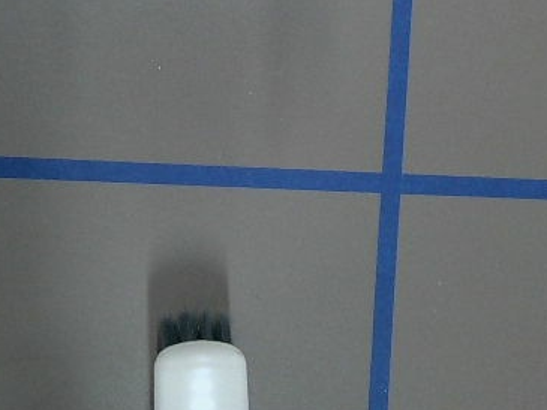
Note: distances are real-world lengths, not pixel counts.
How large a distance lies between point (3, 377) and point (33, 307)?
0.036 m

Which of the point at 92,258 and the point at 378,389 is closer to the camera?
the point at 92,258

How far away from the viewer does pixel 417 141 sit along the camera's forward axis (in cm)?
34.7

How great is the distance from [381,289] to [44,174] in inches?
6.77

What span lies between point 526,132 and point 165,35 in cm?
18.4

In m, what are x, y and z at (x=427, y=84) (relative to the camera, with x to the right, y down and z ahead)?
(0.075, -0.059, 0.346)

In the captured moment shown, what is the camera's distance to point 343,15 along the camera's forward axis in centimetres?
33.4

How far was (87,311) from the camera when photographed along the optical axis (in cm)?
32.2

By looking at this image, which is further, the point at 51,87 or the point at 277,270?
the point at 277,270

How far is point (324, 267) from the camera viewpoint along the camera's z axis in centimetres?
34.3

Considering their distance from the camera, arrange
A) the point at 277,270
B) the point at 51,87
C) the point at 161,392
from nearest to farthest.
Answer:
the point at 161,392
the point at 51,87
the point at 277,270

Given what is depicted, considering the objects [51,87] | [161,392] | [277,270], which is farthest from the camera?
[277,270]

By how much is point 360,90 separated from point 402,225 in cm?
6.9

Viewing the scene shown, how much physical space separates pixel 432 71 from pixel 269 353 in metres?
0.159

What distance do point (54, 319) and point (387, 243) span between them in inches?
6.47

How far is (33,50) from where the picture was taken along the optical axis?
0.307 m

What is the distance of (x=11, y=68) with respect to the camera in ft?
1.002

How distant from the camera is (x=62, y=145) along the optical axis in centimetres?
31.3

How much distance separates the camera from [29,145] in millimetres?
310

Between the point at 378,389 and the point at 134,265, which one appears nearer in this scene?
the point at 134,265

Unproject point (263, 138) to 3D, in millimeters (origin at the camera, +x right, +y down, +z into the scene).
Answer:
(-5, -32, 332)

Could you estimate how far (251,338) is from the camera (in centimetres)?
33.9

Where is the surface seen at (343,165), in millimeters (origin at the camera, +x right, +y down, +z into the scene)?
(34, -19, 341)
